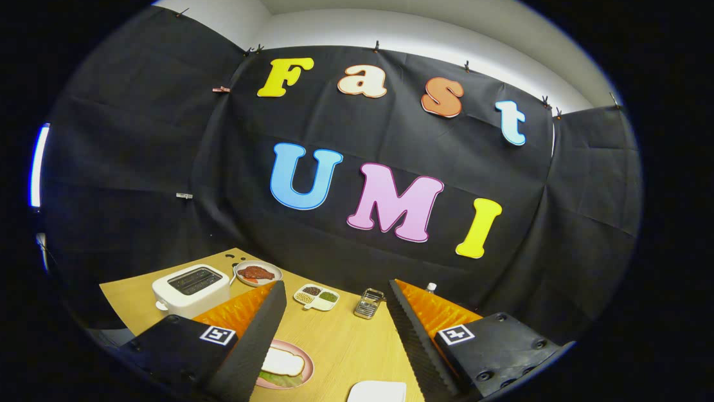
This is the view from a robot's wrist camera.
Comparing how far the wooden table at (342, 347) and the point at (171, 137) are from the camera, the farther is the point at (171, 137).
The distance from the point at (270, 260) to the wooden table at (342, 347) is 61.2 cm.
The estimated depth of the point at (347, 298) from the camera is 75.3 cm.
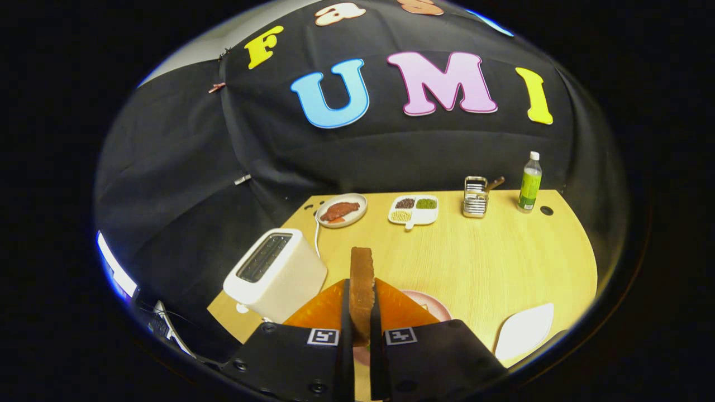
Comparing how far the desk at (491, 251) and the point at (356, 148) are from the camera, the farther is the point at (356, 148).
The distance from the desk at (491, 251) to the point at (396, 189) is 48.5 cm.
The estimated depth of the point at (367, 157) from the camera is 69.3 cm.
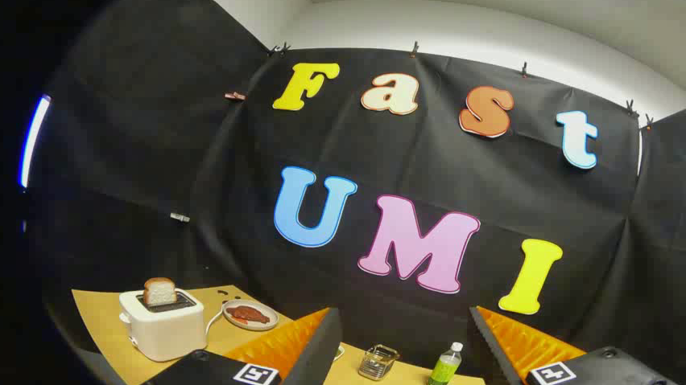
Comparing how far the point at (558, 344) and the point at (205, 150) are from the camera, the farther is the point at (205, 150).
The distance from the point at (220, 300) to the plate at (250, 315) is 16.3 cm.
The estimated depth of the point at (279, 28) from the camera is 141.2 cm.
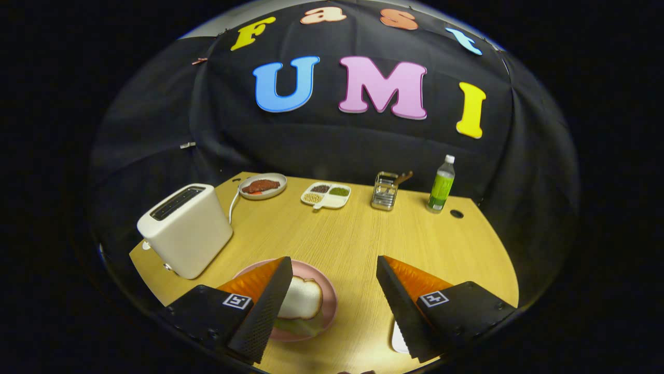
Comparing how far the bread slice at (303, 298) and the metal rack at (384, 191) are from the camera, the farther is the metal rack.
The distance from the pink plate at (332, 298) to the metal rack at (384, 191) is 37.3 cm.
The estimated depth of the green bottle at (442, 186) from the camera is 44.6 cm.
